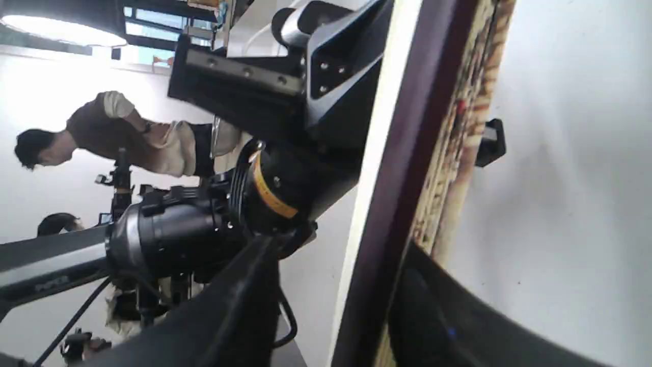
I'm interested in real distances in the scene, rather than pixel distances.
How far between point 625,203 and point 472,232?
0.105 m

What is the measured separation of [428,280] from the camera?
3.52 inches

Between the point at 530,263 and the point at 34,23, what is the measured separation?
3488 millimetres

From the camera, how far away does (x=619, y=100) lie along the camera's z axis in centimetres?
19.8

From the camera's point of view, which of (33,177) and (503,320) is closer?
(503,320)

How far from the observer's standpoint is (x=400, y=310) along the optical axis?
10.0 cm

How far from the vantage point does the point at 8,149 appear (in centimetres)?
317.1

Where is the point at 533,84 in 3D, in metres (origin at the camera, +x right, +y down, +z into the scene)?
(0.109, -0.039, 0.247)

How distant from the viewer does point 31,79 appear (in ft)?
10.976

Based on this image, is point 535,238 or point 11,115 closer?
point 535,238

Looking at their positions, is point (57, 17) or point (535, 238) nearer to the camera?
point (535, 238)

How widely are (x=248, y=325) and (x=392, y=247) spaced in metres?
0.030

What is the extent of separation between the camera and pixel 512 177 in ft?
0.848

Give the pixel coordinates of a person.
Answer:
[102, 132]

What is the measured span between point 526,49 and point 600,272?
12.1 cm

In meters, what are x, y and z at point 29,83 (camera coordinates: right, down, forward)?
(-2.163, -0.534, 3.334)

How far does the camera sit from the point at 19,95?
10.800ft

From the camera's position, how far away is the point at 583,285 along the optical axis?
210mm
